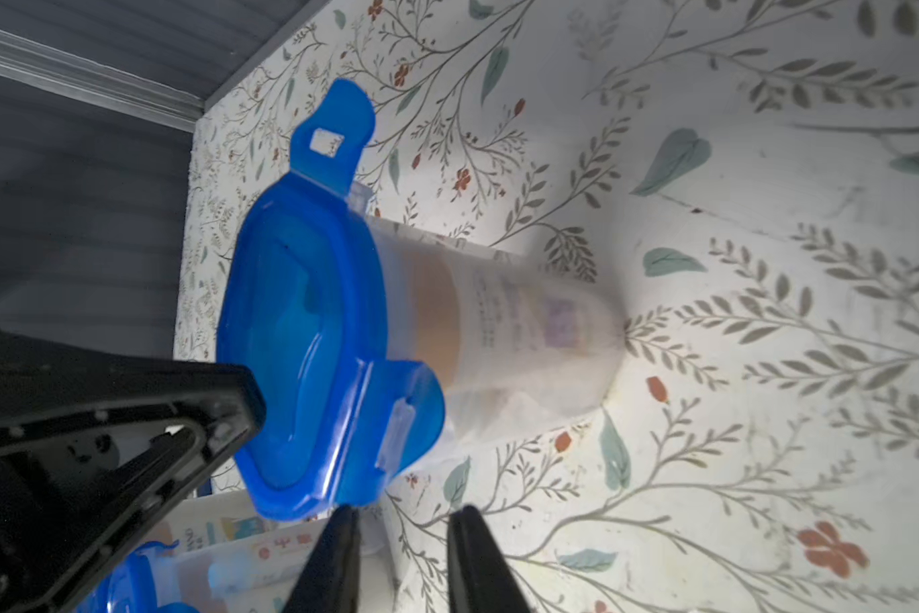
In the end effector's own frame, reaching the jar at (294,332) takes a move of 0.032 metres left, 0.021 metres up and 0.038 metres forward.
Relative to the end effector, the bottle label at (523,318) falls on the right.
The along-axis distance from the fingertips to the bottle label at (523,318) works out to 0.063 metres.
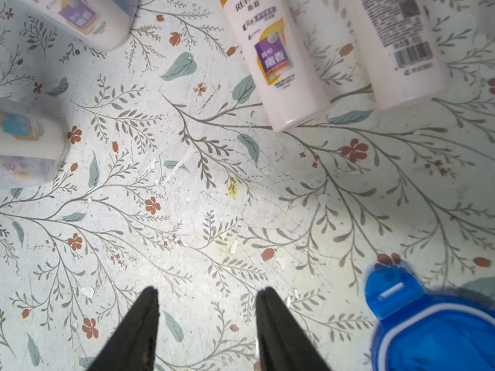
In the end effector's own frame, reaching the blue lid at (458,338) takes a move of 0.152 metres right, 0.072 metres down and 0.030 metres forward.
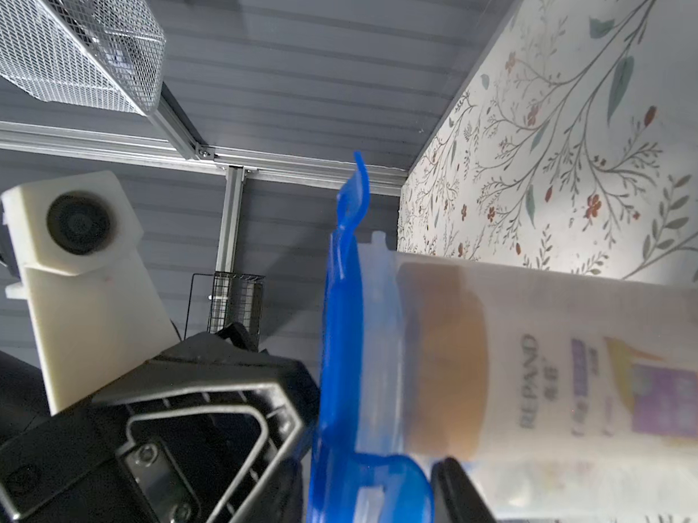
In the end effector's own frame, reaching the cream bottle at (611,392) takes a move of 0.065 metres right, 0.011 metres up and 0.017 metres forward.
